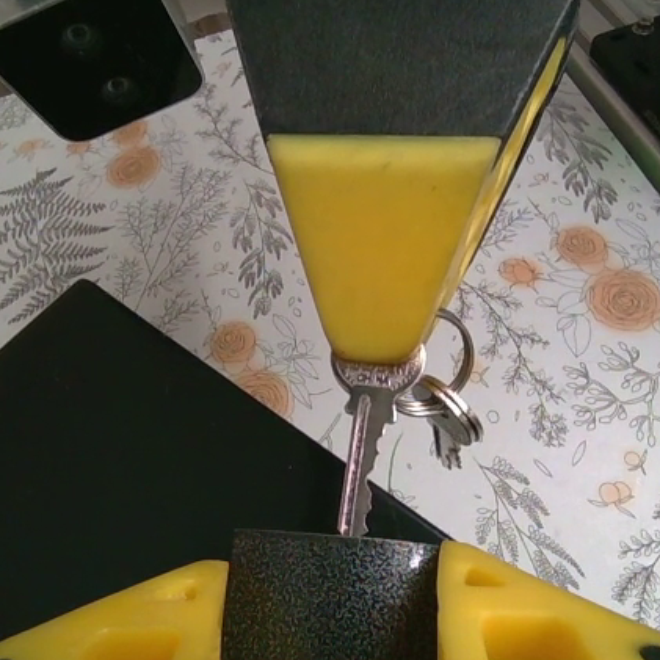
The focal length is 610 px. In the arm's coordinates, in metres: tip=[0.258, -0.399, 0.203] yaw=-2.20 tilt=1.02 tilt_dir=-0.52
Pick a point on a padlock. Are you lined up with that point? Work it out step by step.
Padlock: pixel (336, 651)
Spot straight below the gripper: (324, 585)
Gap right in the picture ≈ 0.003 m
Gap up in the picture ≈ -0.010 m
Picture right, in the arm's axes = (cos(yaw), sin(yaw)) = (cos(-2.20), sin(-2.20)) = (-0.589, -0.808)
Picture up, in the arm's axes = (-sin(yaw), cos(yaw)) = (0.808, -0.589)
Move = gap right × picture right + gap up × picture up = 0.003 × (-0.589, -0.808) + (-0.010) × (0.808, -0.589) = (-0.010, 0.003) m
New position = tip + move = (0.258, -0.399) + (-0.010, 0.003) = (0.248, -0.396) m
Length of the move = √((-0.010)² + 0.003²) = 0.010 m
Lined up (within 0.02 m)? 0.010 < 0.02, so yes
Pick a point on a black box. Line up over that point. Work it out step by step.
Black box: pixel (41, 455)
Spot straight below the gripper: (324, 585)
Gap right in the picture ≈ -0.058 m
Gap up in the picture ≈ 0.029 m
Picture right, in the arm's axes = (cos(yaw), sin(yaw)) = (cos(-2.20), sin(-2.20)) = (-0.589, -0.808)
Picture up, in the arm's axes = (-sin(yaw), cos(yaw)) = (0.808, -0.589)
Move = gap right × picture right + gap up × picture up = -0.058 × (-0.589, -0.808) + 0.029 × (0.808, -0.589) = (0.058, 0.030) m
New position = tip + move = (0.258, -0.399) + (0.058, 0.030) = (0.316, -0.369) m
Length of the move = √(0.058² + 0.030²) = 0.065 m
Lined up before moving (within 0.02 m)? 0.065 ≥ 0.02, so no
